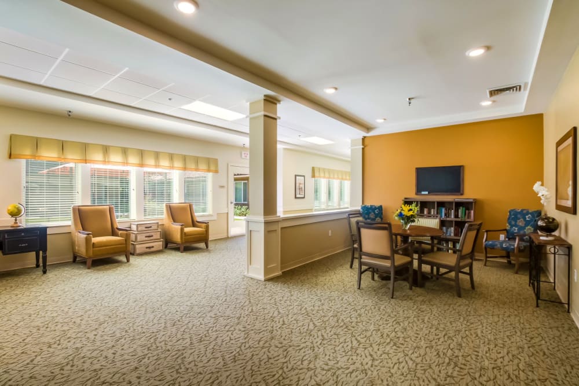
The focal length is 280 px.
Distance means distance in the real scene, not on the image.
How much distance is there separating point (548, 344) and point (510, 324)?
14.4 inches

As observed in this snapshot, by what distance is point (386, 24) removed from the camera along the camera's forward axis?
2.67 meters

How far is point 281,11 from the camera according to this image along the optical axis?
8.18ft

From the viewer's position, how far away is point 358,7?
2.44m

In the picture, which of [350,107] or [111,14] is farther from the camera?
[350,107]

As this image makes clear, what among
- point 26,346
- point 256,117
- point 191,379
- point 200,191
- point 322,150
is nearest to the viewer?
point 191,379

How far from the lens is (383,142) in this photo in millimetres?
6668

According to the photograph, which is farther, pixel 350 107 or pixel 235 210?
pixel 235 210

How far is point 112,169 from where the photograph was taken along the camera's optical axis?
6105 mm

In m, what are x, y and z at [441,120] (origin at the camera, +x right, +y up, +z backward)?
(3.11, 1.48, -5.83)

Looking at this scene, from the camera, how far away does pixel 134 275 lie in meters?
4.51

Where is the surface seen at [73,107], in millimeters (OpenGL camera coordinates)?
(-3671, 1449, -4844)

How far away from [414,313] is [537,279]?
1.54 metres

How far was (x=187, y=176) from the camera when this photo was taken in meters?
7.40

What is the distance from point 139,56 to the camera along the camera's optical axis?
3016 millimetres

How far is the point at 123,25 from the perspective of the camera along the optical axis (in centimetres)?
249

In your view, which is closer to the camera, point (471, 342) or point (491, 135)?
point (471, 342)

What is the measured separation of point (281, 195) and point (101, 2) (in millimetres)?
7190

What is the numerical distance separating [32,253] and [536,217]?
8.68m

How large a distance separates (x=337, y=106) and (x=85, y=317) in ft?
15.4

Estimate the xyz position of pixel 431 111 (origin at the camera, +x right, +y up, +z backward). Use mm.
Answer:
(2688, 1550, -5402)

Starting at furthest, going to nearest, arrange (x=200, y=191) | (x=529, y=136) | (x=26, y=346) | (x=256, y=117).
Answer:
1. (x=200, y=191)
2. (x=529, y=136)
3. (x=256, y=117)
4. (x=26, y=346)

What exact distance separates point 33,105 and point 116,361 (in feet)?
15.4
